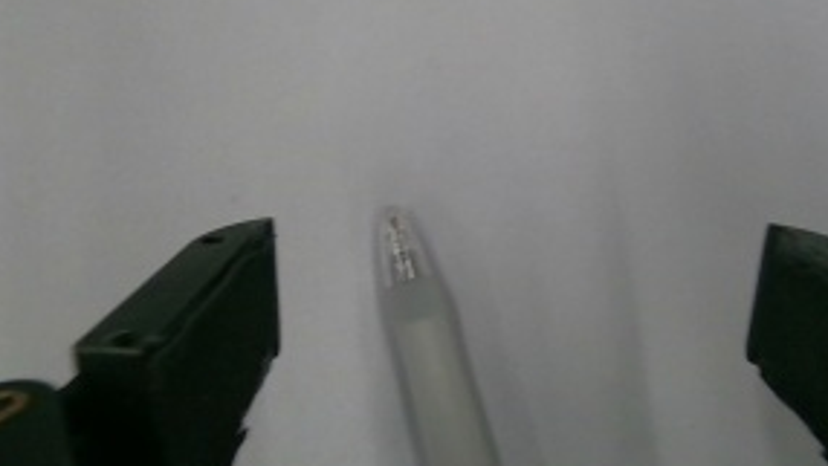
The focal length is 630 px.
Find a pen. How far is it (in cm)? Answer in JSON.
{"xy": [435, 374], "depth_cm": 12.9}
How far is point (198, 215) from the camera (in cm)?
13.6
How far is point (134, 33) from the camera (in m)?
0.142
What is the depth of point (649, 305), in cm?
13.1
